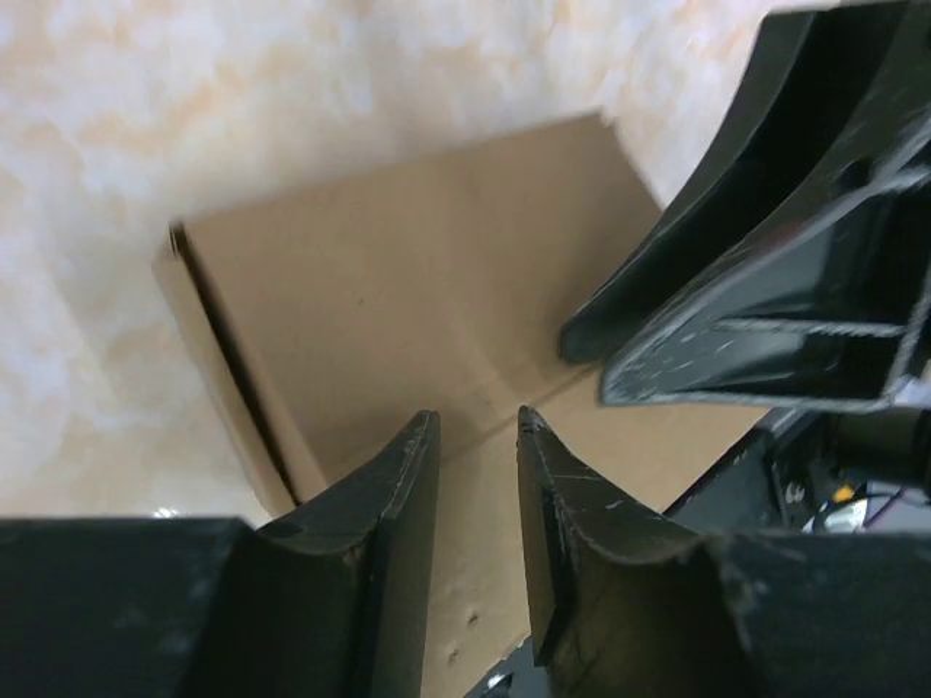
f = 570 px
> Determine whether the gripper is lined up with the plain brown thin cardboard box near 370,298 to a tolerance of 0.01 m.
No
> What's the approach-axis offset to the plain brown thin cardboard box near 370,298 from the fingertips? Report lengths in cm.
3.3 cm
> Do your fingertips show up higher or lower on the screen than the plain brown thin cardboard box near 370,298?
Lower
